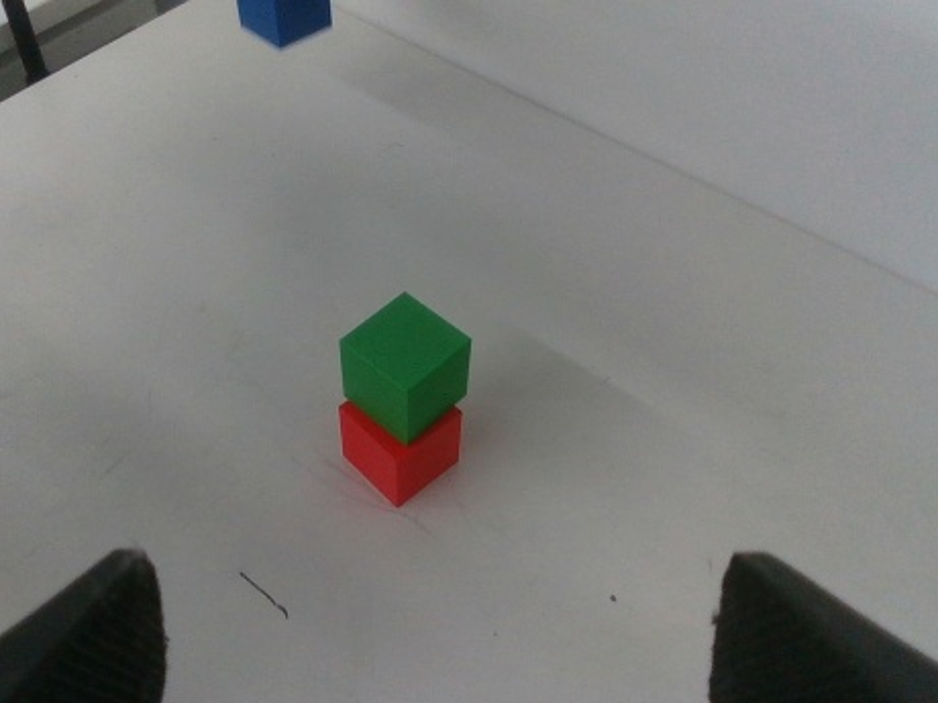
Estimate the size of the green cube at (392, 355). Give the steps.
Physical size ≈ 6.7 cm
Edges: (357, 326), (451, 404)
Size in the image = sqrt((451 - 357)^2 + (404 - 326)^2) = 122 px
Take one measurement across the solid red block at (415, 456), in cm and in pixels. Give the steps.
Physical size ≈ 6.7 cm
Edges: (343, 452), (457, 459)
Size in the image = sqrt((457 - 343)^2 + (459 - 452)^2) = 114 px
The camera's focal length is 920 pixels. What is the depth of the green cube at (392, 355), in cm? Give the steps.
Depth = focal length * physical size / size in the image = 920 * 6.7 / 122 = 50.5 cm
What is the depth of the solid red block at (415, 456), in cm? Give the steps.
Depth = focal length * physical size / size in the image = 920 * 6.7 / 114 = 54.1 cm
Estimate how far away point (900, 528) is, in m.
0.534
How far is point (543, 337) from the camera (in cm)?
62.0
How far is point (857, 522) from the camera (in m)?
0.535
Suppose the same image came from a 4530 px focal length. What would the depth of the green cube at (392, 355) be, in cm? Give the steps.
Depth = focal length * physical size / size in the image = 4530 * 6.7 / 122 = 248.8 cm
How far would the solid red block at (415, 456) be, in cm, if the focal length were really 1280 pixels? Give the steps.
Depth = focal length * physical size / size in the image = 1280 * 6.7 / 114 = 75.2 cm
